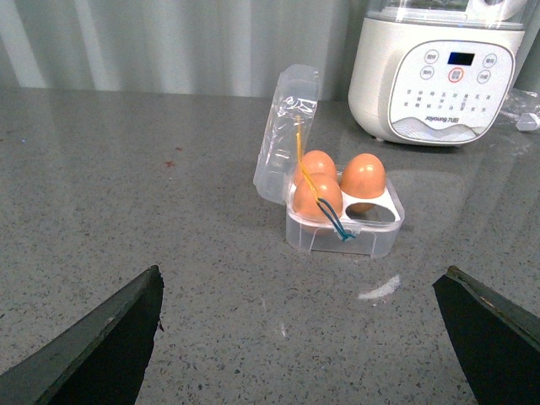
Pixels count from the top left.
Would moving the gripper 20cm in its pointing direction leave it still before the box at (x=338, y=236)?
No.
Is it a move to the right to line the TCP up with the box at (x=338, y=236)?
Yes.
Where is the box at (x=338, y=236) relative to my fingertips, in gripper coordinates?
4.6cm right; 8.4cm down; 14.3cm forward.
